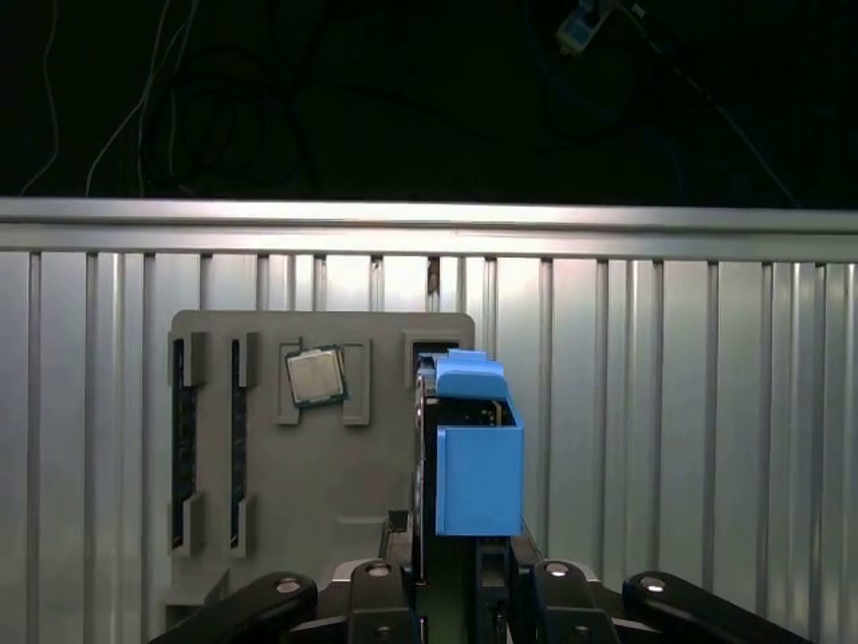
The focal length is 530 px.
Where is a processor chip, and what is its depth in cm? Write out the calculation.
Location: (317, 374)
Edges: (312, 349), (322, 404)
Span in pixels = sqrt((322 - 312)**2 + (404 - 349)**2) = 56 px
True span ~ 3.7 cm
Distance from the camera = focal length * true span / span in pixels = 530 * 3.7 / 56 = 35.0 cm
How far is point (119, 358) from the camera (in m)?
0.370
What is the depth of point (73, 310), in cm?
36.9
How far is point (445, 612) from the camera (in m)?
0.124
